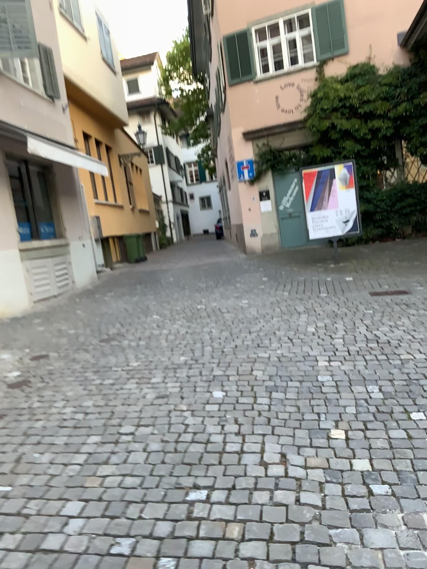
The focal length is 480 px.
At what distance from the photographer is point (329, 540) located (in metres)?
1.86

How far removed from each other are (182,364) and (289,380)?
3.28 ft

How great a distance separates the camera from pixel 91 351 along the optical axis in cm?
476

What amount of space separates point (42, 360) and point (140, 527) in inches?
118

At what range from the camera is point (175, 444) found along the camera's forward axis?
8.95 feet

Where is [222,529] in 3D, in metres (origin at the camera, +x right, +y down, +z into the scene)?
(0.04, 1.03, 1.96)

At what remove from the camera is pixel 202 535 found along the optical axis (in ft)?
6.32

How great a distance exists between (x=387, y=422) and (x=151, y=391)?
5.49 feet

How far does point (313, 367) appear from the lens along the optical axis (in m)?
3.83

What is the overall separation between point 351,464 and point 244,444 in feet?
1.91

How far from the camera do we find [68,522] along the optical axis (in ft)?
6.95

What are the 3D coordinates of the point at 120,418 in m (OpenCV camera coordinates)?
(-0.61, 0.92, 3.15)

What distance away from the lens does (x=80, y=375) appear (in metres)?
4.12

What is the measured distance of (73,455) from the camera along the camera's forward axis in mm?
2701

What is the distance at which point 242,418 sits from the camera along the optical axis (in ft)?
9.88

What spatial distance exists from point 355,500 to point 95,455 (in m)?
1.41

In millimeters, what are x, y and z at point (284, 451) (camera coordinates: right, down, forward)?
(391, 938, 2580)
